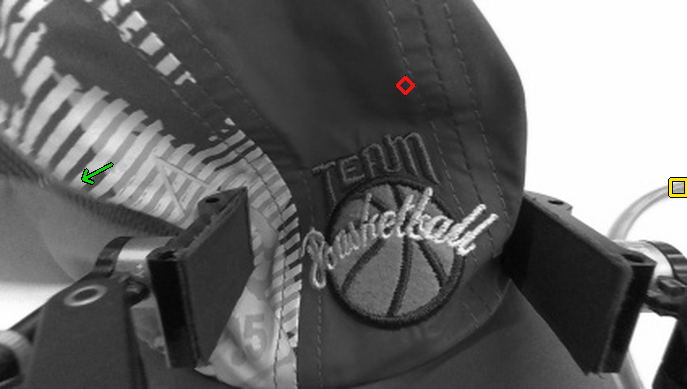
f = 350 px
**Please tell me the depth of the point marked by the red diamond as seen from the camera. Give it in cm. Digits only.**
9.0

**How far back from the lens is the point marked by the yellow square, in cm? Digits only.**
16.4

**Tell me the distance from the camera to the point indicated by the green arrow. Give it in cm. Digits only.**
9.3

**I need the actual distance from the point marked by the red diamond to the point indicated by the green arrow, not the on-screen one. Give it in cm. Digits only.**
8.9

